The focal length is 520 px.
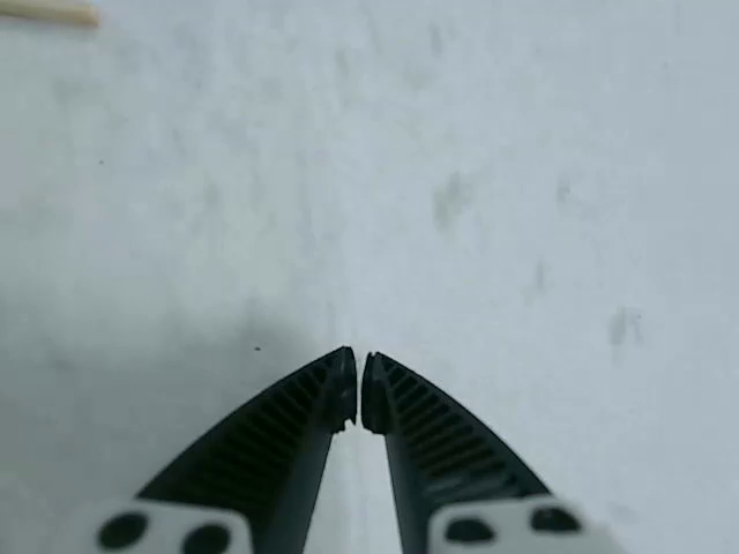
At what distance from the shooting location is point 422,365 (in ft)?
0.587

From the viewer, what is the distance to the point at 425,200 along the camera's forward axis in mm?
187

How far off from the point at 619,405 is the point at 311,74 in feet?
0.562

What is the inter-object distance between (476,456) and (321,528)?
8.9 centimetres

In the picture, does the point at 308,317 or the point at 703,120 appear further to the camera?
the point at 703,120

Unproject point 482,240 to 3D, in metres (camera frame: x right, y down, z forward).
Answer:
(0.037, -0.014, 0.194)

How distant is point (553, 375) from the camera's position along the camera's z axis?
19.9 centimetres

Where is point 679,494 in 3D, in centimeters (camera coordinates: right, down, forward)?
(12.2, 8.9, 21.4)

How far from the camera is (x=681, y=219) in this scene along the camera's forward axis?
9.15 inches

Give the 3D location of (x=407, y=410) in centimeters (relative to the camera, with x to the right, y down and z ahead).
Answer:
(0.5, 2.8, 10.9)

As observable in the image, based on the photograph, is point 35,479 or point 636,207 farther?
point 636,207

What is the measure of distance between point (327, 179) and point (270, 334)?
5.4 cm

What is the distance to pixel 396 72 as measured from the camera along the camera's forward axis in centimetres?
18.9

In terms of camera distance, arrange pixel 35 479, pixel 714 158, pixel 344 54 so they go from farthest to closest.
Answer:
pixel 714 158
pixel 344 54
pixel 35 479

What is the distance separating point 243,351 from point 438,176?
9.2 cm

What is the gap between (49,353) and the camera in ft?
0.456

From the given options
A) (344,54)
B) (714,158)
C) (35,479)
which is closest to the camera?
(35,479)

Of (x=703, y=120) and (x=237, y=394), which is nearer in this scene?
(x=237, y=394)

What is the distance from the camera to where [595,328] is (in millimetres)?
209

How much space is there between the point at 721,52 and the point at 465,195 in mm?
168

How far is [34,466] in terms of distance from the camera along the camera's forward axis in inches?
5.28

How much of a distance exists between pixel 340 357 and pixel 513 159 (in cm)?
11.7

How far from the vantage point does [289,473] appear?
0.090 m
